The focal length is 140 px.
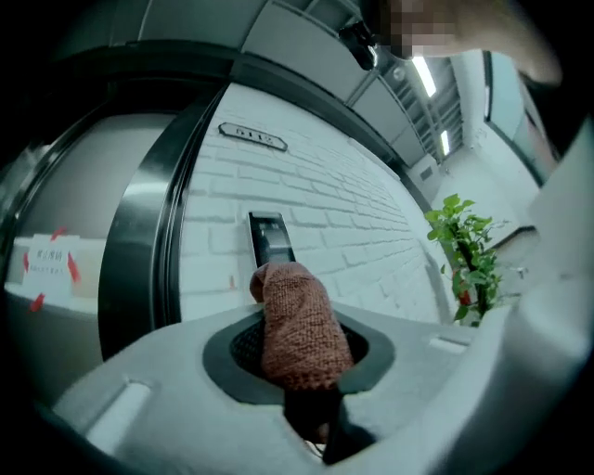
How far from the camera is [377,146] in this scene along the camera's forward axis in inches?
86.27

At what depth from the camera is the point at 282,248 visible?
0.786 feet

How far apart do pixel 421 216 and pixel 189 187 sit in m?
2.69

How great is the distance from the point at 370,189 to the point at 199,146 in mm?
895

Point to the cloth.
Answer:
(297, 320)

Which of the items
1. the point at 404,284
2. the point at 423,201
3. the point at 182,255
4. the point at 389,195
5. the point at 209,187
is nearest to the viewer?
the point at 182,255

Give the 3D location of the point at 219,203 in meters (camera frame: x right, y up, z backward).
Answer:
(-0.150, 0.063, -0.247)

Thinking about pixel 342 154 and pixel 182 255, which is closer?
pixel 182 255

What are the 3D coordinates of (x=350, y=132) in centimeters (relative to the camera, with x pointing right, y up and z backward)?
(84.5, 166.4, -186.0)

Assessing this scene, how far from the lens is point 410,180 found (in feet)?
8.05

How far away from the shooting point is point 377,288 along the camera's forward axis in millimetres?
371

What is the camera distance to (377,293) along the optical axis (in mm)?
362

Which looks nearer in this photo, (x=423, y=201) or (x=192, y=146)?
(x=192, y=146)

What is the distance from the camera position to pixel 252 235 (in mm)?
225

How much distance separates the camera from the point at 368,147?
220.9 centimetres

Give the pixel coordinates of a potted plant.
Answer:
(469, 254)

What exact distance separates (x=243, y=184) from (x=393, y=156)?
3.47 meters

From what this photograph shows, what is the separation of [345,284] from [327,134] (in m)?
1.27

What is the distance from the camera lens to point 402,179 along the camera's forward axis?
257.0cm
